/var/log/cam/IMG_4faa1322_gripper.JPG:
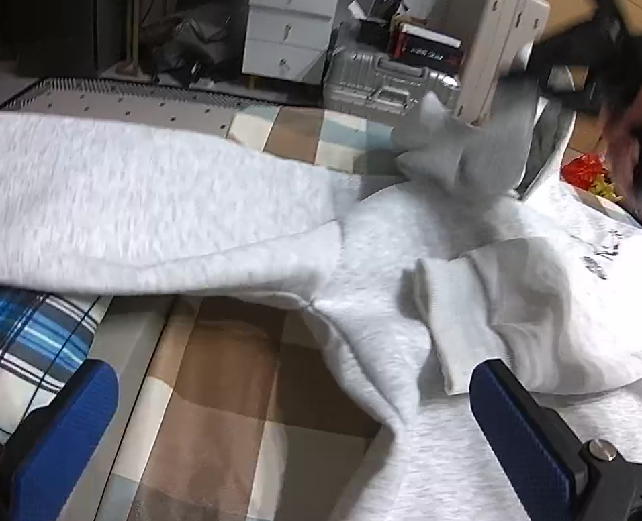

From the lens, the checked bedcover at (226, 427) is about 216 mm away.
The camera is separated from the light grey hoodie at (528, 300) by 278 mm.
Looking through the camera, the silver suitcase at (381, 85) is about 1281 mm away.
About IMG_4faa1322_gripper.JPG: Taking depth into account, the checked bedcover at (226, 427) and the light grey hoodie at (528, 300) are 225 mm apart.
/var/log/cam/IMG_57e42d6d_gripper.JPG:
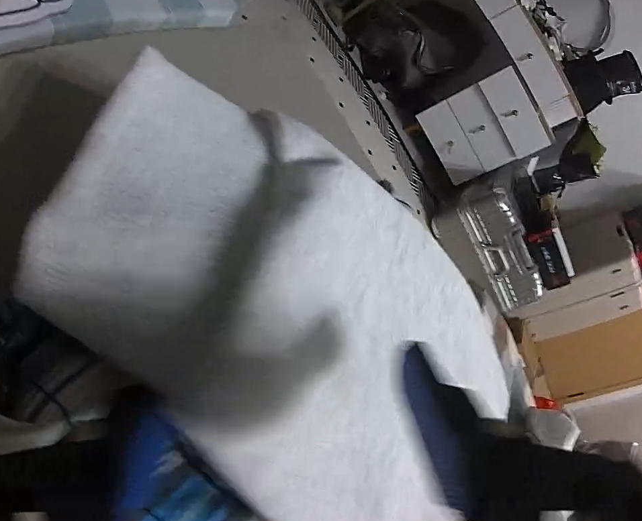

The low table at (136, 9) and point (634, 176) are 2084 mm apart.
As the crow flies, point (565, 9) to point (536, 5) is 269 mm.
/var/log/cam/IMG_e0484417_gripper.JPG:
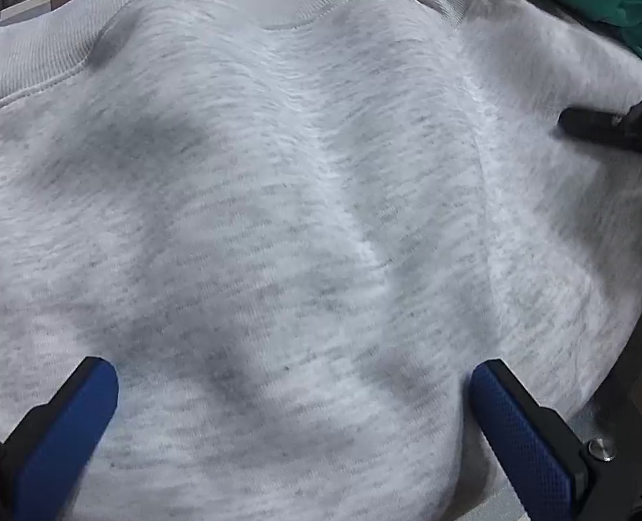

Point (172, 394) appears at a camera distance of 100 mm.
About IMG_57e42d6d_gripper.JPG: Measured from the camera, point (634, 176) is 1530 mm away.
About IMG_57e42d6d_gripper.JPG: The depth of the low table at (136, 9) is 331 mm.
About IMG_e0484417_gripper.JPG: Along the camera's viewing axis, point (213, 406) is 99 mm out.
